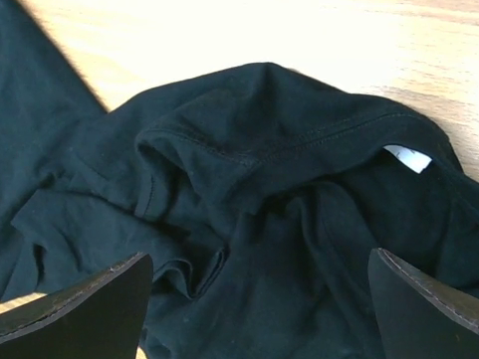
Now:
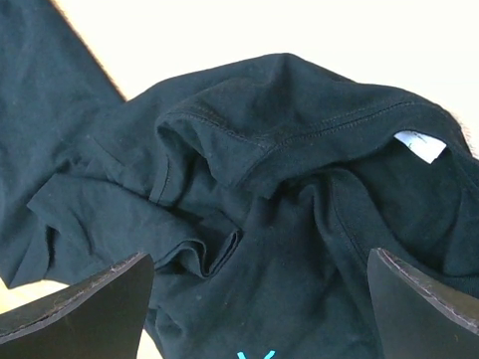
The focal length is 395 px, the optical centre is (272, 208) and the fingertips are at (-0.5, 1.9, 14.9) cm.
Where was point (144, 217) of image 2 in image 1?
[129, 234]
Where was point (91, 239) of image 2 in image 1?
[78, 255]
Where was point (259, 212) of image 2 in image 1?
[245, 228]
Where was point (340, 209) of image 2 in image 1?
[328, 223]
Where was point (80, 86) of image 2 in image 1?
[59, 97]
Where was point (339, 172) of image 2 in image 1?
[326, 185]
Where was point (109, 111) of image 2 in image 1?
[90, 123]
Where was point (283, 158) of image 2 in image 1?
[267, 174]
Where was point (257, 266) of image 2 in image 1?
[244, 284]
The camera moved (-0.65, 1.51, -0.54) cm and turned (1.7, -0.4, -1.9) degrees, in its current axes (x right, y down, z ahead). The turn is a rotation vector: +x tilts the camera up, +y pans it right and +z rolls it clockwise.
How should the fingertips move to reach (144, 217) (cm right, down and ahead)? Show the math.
In image 1: (129, 234)
Lens distortion: small
With the camera's turn undone = (129, 234) rotated by (-1.7, 0.4, 1.9) degrees = (131, 241)
Disparity in y = 241 - 217 = 24 px
Pixels from centre = 241 - 208 = 33 px
Depth = (focal length * move down - pixels from centre * move ahead) / disparity = (395 * 1.51 - 33 * (-0.54)) / 24 = (596.45 - (-17.82)) / 24 = 614.27 / 24 = 25.6 cm
Right of the camera = (x - centre x) * depth / focal length = (144 - 272) * 25.6 / 395 = -8.3 cm
Down from the camera = (y - centre y) * depth / focal length = (217 - 208) * 25.6 / 395 = 0.6 cm
From the fingertips = (right, down, depth) - fingertips = (-8.3, 0.6, 25.6) - (-0.5, 1.9, 14.9) = (-7.8, -1.3, 10.7) cm
If I closed now, would that point be between the fingertips? no
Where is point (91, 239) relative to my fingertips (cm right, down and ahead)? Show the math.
In image 1: (78, 255)
Lens distortion: small
With the camera's turn undone = (78, 255) rotated by (-1.7, 0.4, 1.9) degrees = (79, 260)
Disparity in y = 260 - 239 = 21 px
Pixels from centre = 260 - 208 = 52 px
Depth = (focal length * move down - pixels from centre * move ahead) / disparity = (395 * 1.51 - 52 * (-0.54)) / 21 = (596.45 - (-28.08)) / 21 = 624.53 / 21 = 29.7 cm
Right of the camera: about -13.8 cm
Down from the camera: about 2.3 cm
From the fingertips = (right, down, depth) - fingertips = (-13.8, 2.3, 29.7) - (-0.5, 1.9, 14.9) = (-13.3, 0.4, 14.8) cm
If I closed now, would that point be between the fingertips? no
